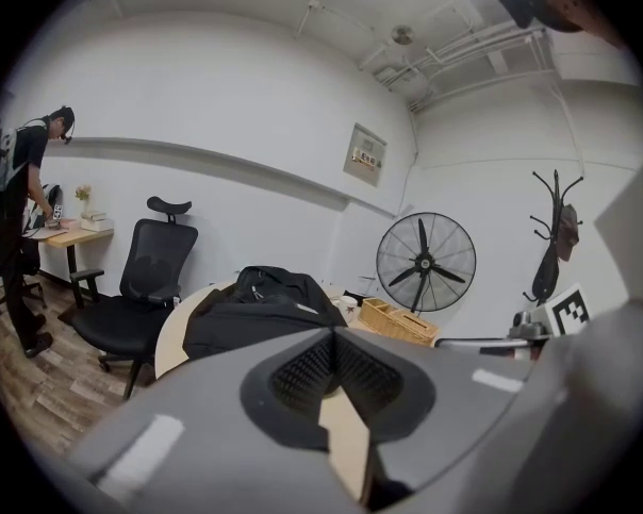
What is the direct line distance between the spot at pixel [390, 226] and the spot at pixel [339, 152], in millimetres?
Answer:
That's roughly 1019 millimetres.
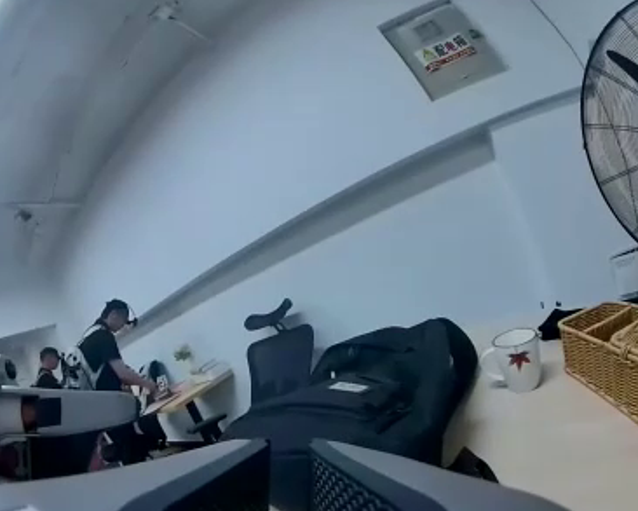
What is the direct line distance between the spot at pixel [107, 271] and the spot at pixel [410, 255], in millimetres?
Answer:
That's roughly 2779 millimetres.
